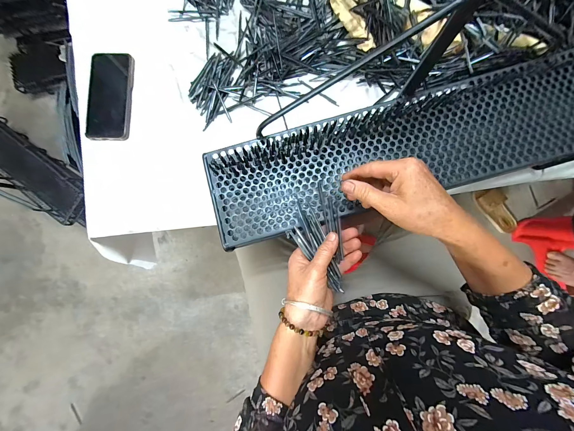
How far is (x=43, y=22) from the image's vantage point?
3.218ft

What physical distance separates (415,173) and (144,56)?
52.2cm

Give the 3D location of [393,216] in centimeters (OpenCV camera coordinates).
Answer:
(11.6, 0.1, 26.7)

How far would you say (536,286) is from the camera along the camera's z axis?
24.6cm

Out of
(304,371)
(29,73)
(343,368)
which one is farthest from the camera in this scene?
(29,73)

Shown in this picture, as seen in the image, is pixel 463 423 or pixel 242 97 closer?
pixel 463 423

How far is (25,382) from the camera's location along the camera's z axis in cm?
105.8

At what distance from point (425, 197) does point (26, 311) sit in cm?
156.1

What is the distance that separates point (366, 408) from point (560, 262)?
1087 millimetres

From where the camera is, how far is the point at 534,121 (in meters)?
0.411

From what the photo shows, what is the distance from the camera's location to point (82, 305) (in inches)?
43.79

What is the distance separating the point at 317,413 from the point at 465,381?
0.413ft

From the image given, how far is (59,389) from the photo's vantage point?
3.278ft

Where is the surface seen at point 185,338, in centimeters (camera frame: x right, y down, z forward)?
(-42.9, 52.0, 103.3)

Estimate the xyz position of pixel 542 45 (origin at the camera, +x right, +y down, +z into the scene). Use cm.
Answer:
(41.8, -27.8, 40.0)

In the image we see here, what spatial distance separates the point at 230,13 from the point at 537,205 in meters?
1.325

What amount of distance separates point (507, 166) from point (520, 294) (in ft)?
0.598

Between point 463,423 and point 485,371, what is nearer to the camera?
point 463,423

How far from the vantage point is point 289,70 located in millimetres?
438

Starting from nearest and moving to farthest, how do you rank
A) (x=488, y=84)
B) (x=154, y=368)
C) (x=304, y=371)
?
(x=304, y=371)
(x=488, y=84)
(x=154, y=368)

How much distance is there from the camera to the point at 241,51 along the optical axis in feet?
1.486

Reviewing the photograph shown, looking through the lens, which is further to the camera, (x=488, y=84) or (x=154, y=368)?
(x=154, y=368)

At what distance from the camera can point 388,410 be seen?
0.200 m
